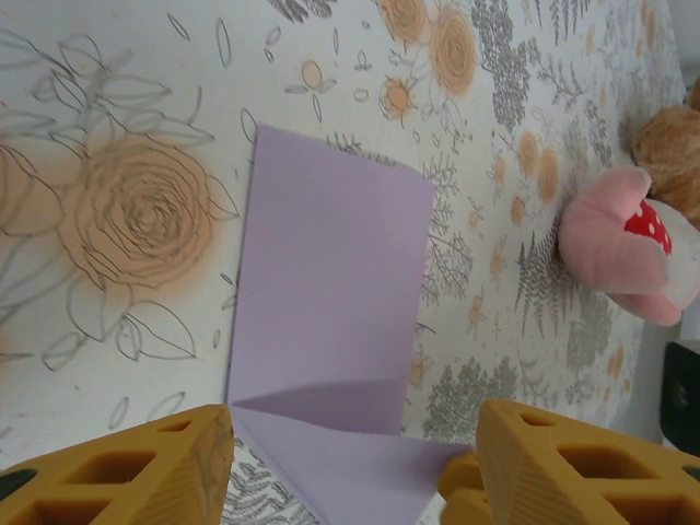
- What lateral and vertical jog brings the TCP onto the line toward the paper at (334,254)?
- Left by 0.7 centimeters and up by 0.1 centimeters.
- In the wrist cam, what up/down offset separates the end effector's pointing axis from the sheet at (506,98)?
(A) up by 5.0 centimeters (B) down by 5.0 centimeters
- A
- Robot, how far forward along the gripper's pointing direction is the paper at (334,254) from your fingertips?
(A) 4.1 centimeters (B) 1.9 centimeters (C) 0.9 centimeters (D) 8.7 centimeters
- D
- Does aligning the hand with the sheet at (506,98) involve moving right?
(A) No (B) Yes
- B
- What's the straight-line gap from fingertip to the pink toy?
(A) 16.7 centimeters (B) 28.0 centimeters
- B
